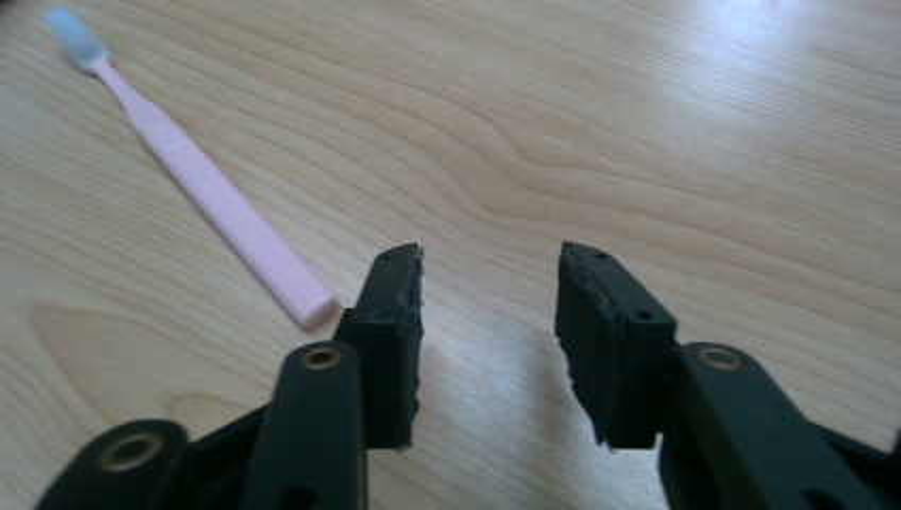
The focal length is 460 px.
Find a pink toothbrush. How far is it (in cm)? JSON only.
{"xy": [304, 296], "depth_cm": 13.5}
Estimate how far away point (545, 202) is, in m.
0.150
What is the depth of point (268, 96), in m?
0.181
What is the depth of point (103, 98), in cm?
18.5
